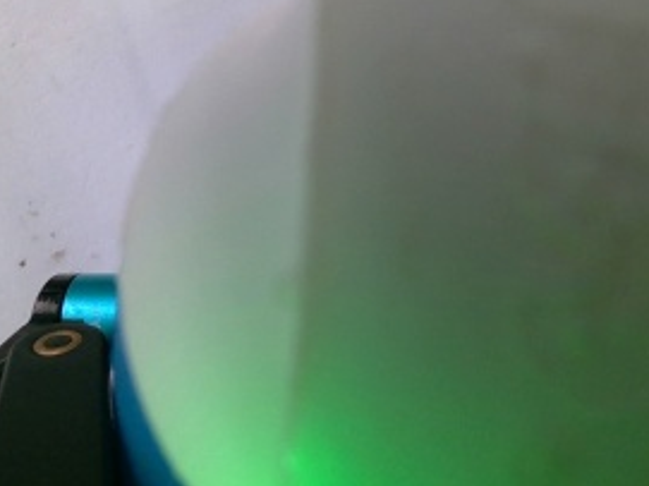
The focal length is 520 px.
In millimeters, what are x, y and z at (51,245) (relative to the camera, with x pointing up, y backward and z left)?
(-1, -212, 116)

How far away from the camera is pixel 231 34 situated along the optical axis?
24.6 centimetres

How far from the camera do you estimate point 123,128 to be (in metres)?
0.229

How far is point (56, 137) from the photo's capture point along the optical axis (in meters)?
0.225

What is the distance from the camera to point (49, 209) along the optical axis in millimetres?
216

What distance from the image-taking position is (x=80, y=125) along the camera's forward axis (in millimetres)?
228

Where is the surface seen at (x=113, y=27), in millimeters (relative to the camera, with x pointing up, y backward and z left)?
(104, -243, 102)

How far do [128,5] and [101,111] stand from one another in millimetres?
59

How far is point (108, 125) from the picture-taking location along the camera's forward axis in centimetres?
22.9

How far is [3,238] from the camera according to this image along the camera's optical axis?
211 mm

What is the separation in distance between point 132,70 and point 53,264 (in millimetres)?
97

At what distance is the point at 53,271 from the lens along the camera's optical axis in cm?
20.9

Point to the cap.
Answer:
(501,250)

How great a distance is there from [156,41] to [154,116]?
0.131 feet

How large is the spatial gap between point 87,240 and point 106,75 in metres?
0.080
